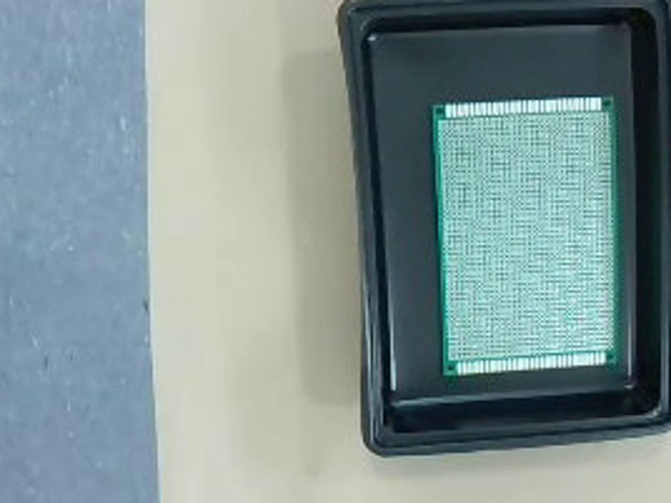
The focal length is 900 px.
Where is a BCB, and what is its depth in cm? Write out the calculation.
Location: (522, 243)
Endpoints: (523, 101), (535, 369)
Apparent size = sqrt((535 - 523)^2 + (369 - 101)^2) = 268 px
Physical size: about 11.9 cm
Distance from the camera = focal length * physical size / apparent size = 900 * 11.9 / 268 = 40.0 cm
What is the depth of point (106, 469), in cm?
138.4
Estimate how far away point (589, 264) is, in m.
0.383
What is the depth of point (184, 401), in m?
0.409
